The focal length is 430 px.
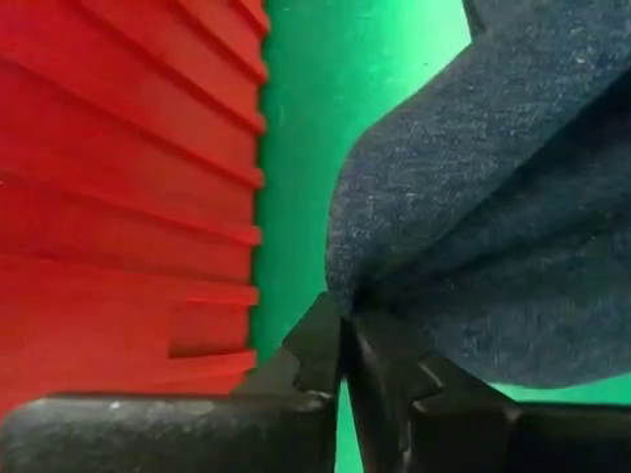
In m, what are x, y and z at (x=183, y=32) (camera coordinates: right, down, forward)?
(-0.060, -0.093, 0.190)

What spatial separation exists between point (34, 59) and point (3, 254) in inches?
2.40

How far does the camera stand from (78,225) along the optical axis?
0.137m

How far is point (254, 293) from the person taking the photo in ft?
0.721

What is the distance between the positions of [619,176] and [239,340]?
16.4 cm

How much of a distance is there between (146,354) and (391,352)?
11.2 cm

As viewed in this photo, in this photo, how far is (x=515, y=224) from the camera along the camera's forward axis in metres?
0.117

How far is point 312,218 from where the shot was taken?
0.719 ft

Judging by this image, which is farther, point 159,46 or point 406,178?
point 159,46

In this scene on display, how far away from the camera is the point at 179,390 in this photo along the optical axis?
0.166 m

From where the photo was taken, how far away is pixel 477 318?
11.9cm

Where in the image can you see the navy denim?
(364, 284)

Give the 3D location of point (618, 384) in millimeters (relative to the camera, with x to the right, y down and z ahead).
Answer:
(102, 50, 146)

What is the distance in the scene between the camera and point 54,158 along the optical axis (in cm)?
13.1

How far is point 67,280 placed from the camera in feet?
0.426

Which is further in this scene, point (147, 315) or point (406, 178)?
point (147, 315)

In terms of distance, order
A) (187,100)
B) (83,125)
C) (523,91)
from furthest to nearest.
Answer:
(187,100), (83,125), (523,91)

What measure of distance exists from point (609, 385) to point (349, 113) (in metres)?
0.157
